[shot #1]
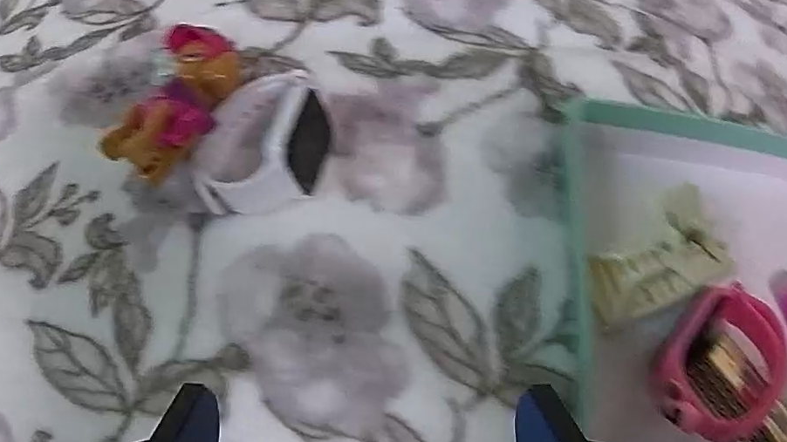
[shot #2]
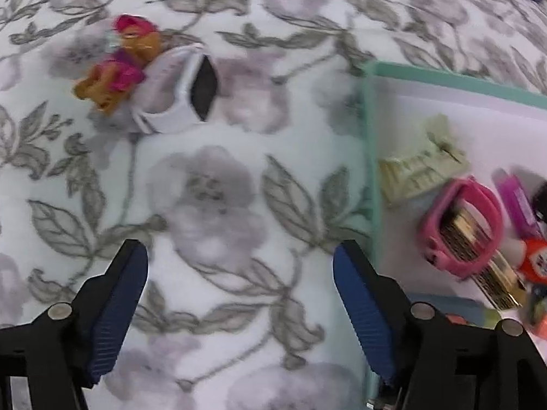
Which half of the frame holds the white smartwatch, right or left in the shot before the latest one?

left

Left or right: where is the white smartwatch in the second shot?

left

